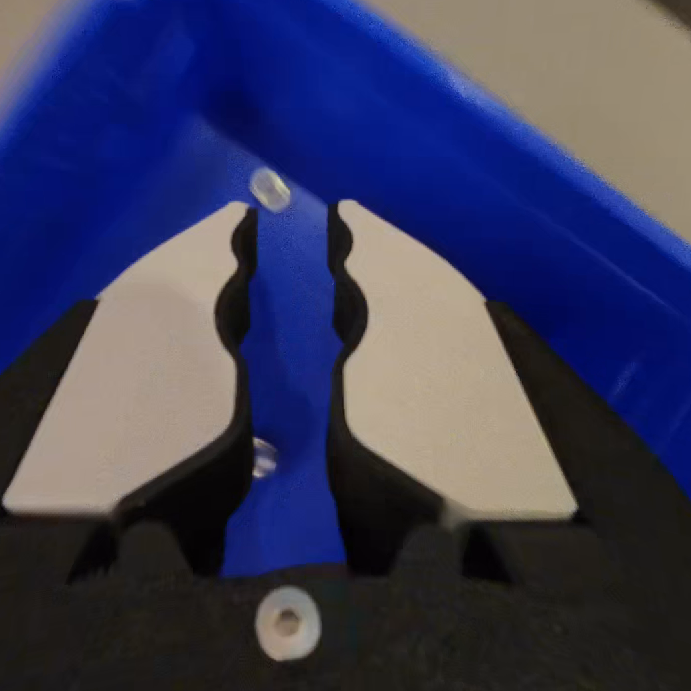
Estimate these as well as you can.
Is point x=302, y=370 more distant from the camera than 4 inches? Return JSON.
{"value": true}
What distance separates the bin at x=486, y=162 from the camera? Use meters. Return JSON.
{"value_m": 0.159}
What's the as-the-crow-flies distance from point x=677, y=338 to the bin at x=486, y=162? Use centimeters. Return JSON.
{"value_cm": 9.3}
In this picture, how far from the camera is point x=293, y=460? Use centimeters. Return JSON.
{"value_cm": 24.7}
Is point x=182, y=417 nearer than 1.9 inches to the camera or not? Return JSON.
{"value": false}
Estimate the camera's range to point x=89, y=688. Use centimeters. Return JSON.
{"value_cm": 4.9}
